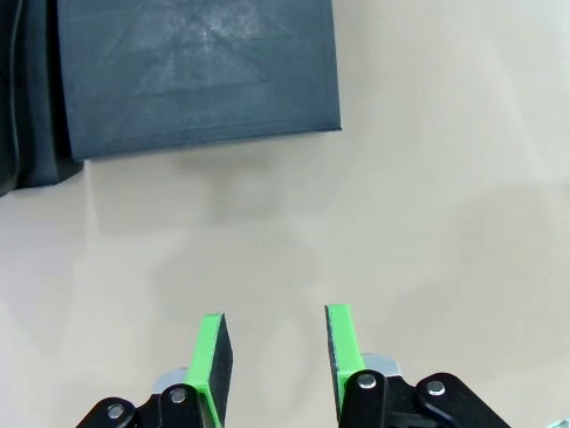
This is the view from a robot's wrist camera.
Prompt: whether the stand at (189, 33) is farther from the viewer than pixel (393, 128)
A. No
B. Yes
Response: A

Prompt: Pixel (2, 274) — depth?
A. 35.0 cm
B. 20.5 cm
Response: A

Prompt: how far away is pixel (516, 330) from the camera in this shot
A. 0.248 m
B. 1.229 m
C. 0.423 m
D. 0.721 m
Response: C

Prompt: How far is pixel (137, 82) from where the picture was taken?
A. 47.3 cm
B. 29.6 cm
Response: B

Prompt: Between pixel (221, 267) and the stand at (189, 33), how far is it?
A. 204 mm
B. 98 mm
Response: A

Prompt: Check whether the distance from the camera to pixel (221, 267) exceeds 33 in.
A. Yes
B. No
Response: B

